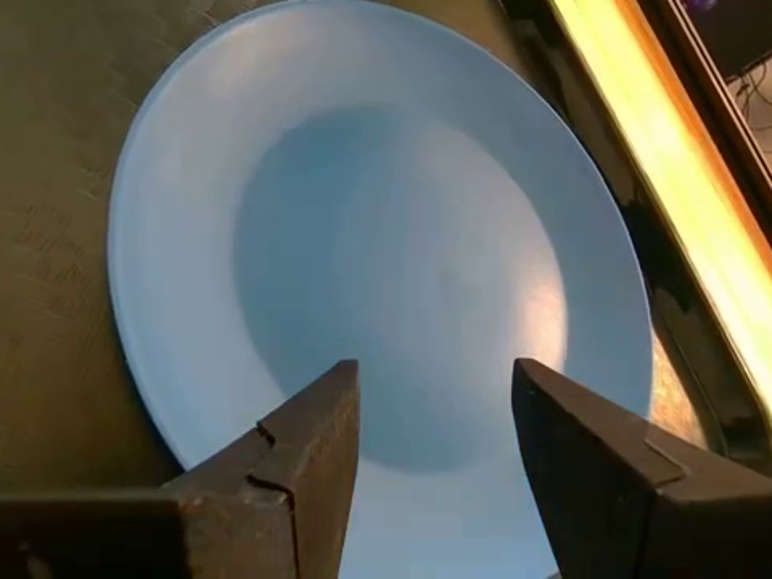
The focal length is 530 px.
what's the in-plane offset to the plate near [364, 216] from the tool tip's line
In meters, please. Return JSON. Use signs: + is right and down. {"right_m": -0.023, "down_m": -0.009}
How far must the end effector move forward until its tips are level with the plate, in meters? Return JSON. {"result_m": 0.115}
